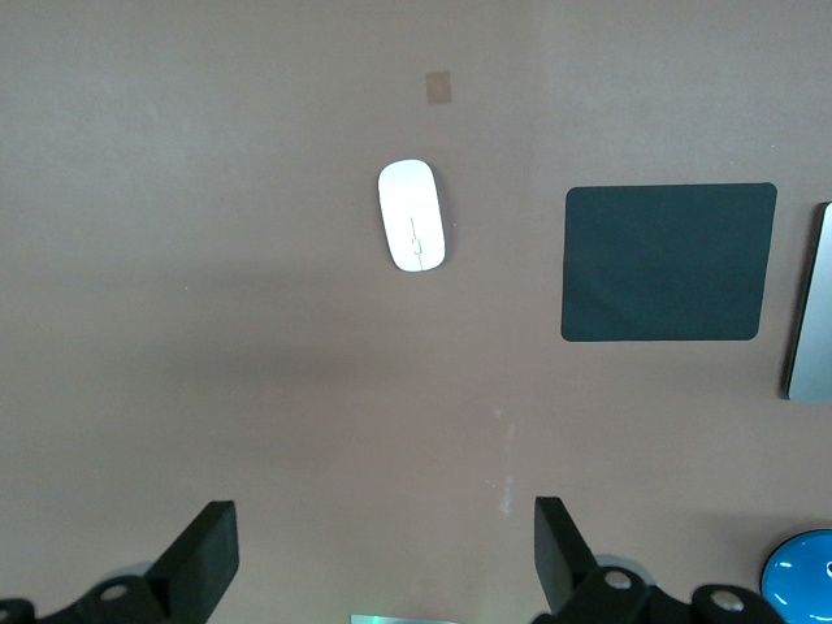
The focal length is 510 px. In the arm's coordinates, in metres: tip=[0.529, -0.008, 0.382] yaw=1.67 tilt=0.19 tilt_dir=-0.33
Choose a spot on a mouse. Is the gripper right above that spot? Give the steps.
Mouse: at (408, 198)
Spot straight below the gripper: (438, 282)
Gap right in the picture ≈ -0.028 m
Gap up in the picture ≈ 0.089 m
Picture right, in the arm's axes = (cos(yaw), sin(yaw)) = (cos(1.67), sin(1.67)) = (-0.099, 0.995)
Picture up, in the arm's axes = (-sin(yaw), cos(yaw)) = (-0.995, -0.099)
Move = gap right × picture right + gap up × picture up = -0.028 × (-0.099, 0.995) + 0.089 × (-0.995, -0.099) = (-0.086, -0.037) m
Goal = tip + move = (0.529, -0.008) + (-0.086, -0.037) = (0.443, -0.045) m
Length of the move = √((-0.086)² + (-0.037)²) = 0.094 m
Lined up (within 0.02 m)? 0.094 ≥ 0.02, so no
